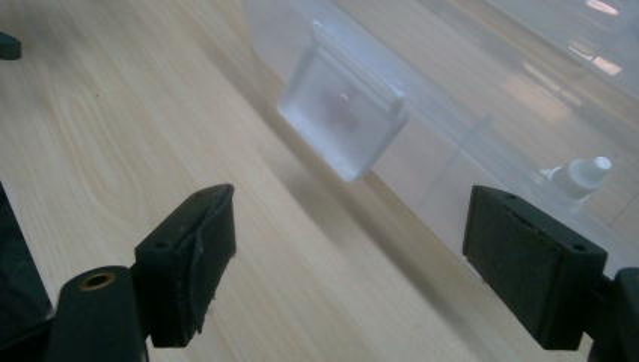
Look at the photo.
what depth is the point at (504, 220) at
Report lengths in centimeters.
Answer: approx. 8.3 cm
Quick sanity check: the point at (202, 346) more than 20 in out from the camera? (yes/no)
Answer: no
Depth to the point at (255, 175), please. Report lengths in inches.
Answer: approx. 9.2 in
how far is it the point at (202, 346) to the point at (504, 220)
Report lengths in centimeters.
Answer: approx. 17.6 cm
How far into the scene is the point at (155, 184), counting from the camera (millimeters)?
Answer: approx. 229 mm
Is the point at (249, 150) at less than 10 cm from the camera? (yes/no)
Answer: no
